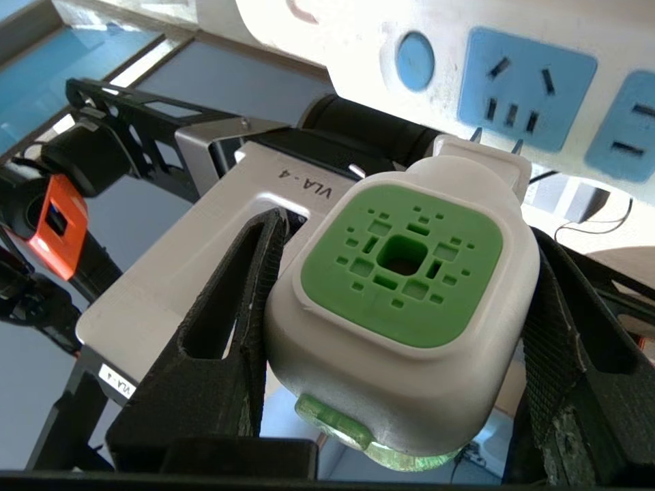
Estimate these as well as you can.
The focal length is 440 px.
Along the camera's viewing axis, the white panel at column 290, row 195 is 43.7 centimetres out.
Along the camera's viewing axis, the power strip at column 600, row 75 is 11.8 centimetres out.
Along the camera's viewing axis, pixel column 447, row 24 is 13.5 centimetres out.
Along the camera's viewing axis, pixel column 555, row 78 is 12.5 centimetres out.
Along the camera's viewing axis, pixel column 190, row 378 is 7.7 centimetres out.
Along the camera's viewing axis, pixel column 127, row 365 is 34.0 centimetres out.
